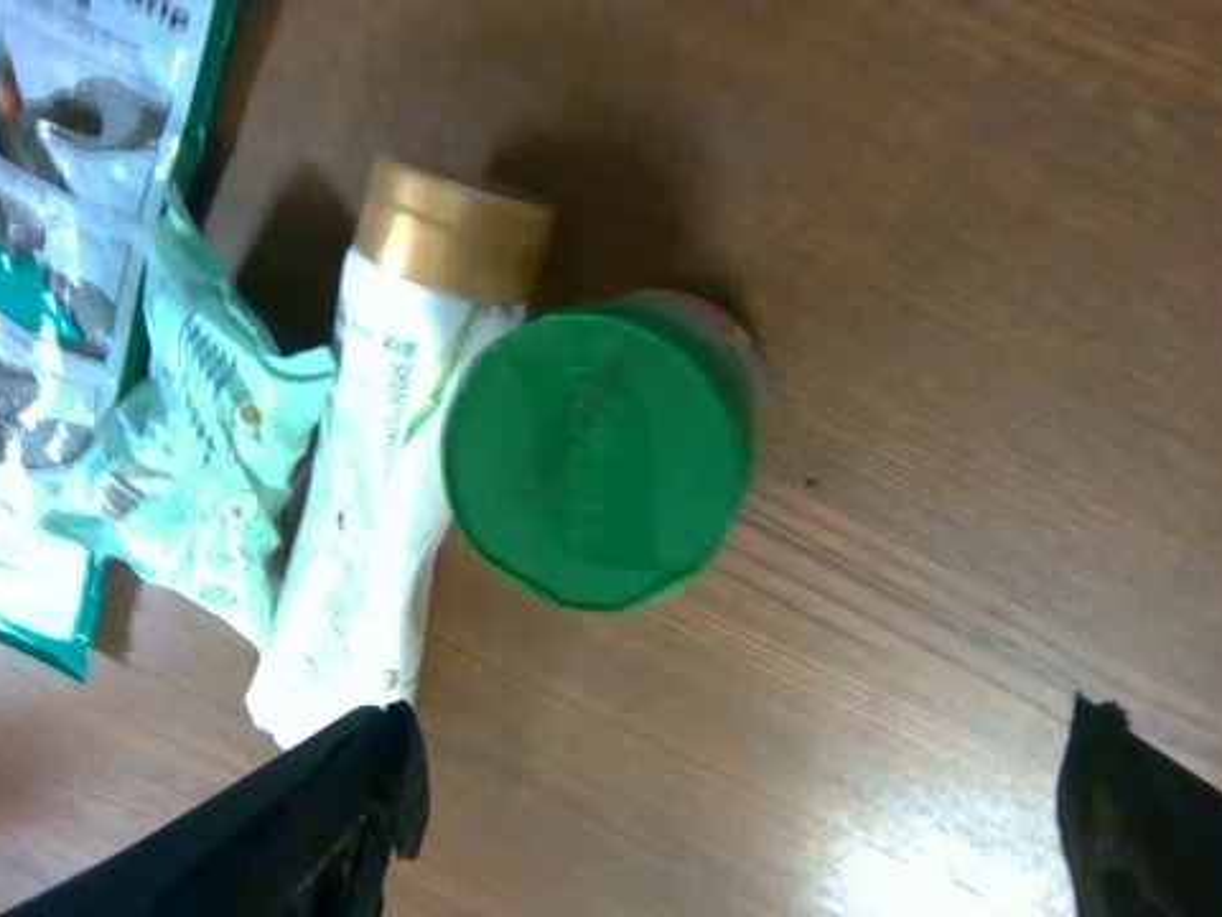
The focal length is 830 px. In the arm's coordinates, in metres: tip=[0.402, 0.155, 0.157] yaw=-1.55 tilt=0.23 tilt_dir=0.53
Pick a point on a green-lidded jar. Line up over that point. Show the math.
Green-lidded jar: at (604, 416)
Where the gripper would land: (781, 448)
Gap right in the image ≈ -0.032 m
Gap up in the image ≈ 0.025 m
Image right, in the arm's axes = (cos(yaw), sin(yaw)) = (cos(-1.55), sin(-1.55)) = (0.021, -1.000)
Image up, in the arm's axes = (-sin(yaw), cos(yaw)) = (1.000, 0.021)
Move = gap right × image right + gap up × image up = -0.032 × (0.021, -1.000) + 0.025 × (1.000, 0.021) = (0.024, 0.033) m
New position = tip + move = (0.402, 0.155) + (0.024, 0.033) = (0.426, 0.188) m
Distance to move = √(0.024² + 0.033²) = 0.041 m
Lined up before moving (within 0.02 m)? 0.041 ≥ 0.02, so no
